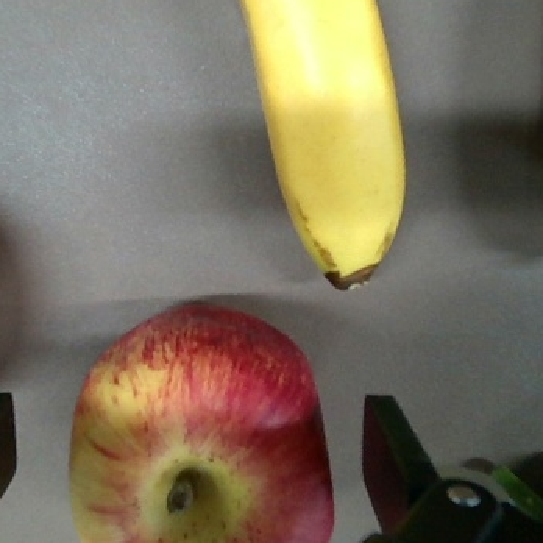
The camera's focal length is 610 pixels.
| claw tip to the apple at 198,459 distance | 1.0 inches. |
